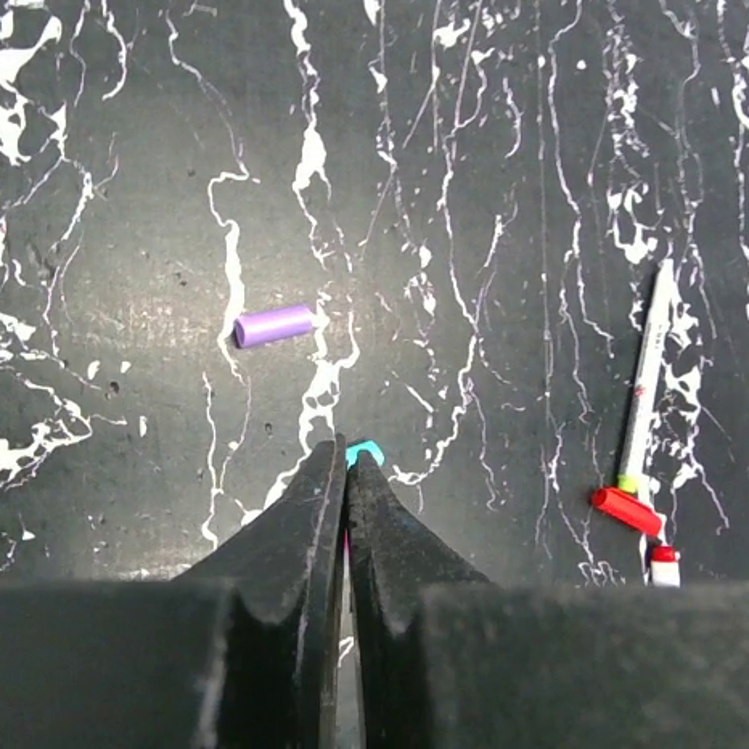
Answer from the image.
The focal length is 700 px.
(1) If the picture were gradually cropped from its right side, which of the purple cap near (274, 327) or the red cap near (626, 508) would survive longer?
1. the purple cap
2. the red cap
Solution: 1
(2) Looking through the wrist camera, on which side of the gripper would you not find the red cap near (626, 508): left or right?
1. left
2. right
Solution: 1
